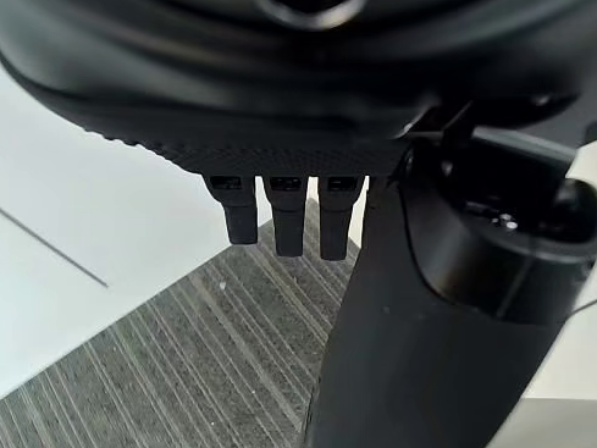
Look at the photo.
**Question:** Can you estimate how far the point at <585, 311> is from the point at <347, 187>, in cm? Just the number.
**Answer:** 32.2

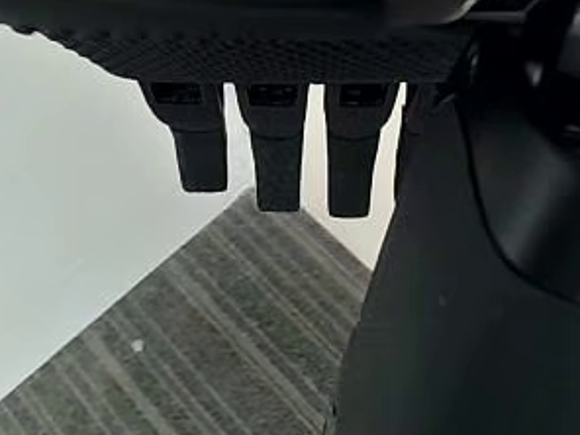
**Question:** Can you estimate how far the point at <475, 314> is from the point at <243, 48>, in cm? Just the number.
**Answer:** 4.6

